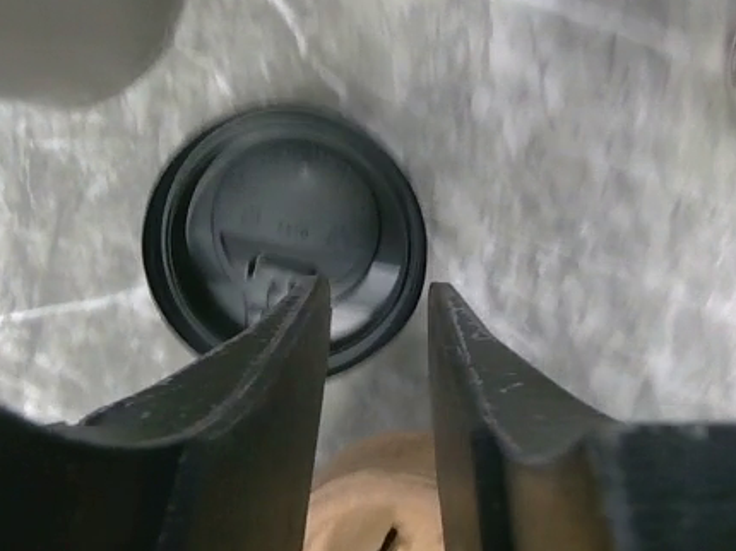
Is the black lid located at x=279, y=195 beyond where the jaws end up after a 100 mm advance along their pointing direction?
A) Yes B) No
-> B)
The black lid located at x=279, y=195 left of the gripper?
A) Yes B) No
-> A)
